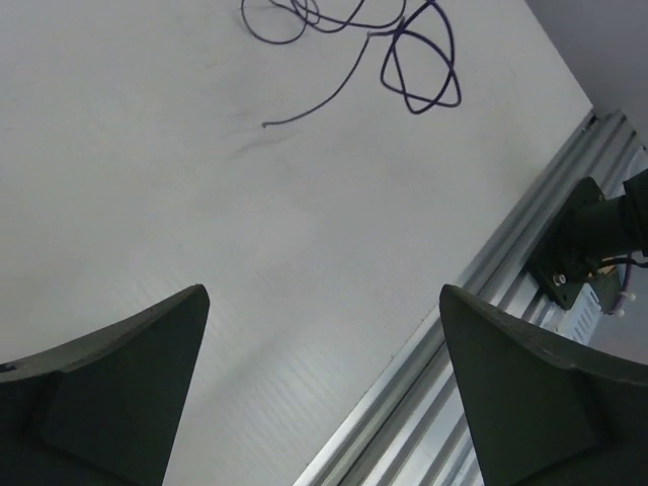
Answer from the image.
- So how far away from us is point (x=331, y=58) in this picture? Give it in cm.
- 36.4 cm
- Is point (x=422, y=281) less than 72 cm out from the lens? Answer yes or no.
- yes
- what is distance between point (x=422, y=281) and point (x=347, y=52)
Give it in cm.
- 22.8 cm
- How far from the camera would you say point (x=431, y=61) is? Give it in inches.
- 17.1 in
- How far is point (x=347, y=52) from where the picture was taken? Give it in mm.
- 377 mm
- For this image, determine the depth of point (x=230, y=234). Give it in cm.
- 27.7 cm
